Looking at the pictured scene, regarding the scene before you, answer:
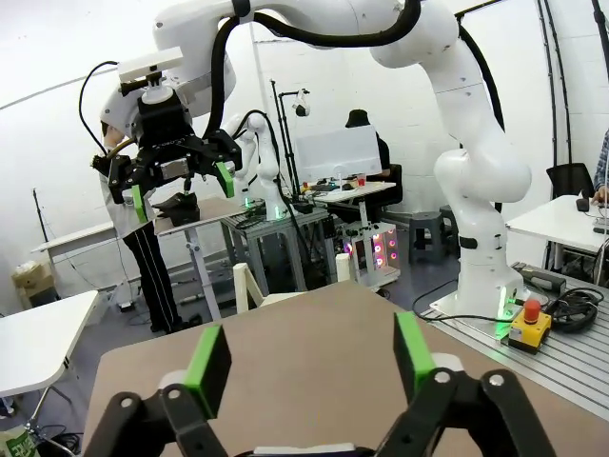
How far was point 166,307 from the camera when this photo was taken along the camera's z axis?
2.426m

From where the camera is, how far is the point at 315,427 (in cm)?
38.8

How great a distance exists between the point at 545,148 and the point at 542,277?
1.562 meters

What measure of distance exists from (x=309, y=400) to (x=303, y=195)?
7.655 feet

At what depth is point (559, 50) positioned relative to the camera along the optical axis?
59.98 inches

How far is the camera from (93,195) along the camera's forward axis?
334.0 centimetres

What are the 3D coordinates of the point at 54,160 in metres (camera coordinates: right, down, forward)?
(-2.829, -0.834, 3.081)

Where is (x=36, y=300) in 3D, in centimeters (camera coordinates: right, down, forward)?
(-280.9, 68.3, 275.8)

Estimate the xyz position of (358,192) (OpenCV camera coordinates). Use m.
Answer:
(0.364, -0.296, 2.406)

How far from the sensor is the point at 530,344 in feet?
1.899

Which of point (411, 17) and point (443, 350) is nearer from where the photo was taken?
point (411, 17)

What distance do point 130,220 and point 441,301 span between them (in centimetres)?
204.1

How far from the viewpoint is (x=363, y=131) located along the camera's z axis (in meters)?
2.449

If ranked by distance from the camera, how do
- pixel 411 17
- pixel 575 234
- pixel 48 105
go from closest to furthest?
pixel 411 17 < pixel 575 234 < pixel 48 105

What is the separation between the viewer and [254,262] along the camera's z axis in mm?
2339

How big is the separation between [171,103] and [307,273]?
2615 millimetres

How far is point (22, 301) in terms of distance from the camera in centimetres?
270.2

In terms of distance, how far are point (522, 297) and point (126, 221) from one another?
2281 millimetres

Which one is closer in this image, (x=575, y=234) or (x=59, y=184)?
(x=575, y=234)

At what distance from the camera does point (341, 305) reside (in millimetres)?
705

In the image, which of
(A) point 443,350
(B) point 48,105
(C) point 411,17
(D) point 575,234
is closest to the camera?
(C) point 411,17

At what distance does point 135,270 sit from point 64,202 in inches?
45.81

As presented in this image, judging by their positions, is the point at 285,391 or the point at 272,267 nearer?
the point at 285,391
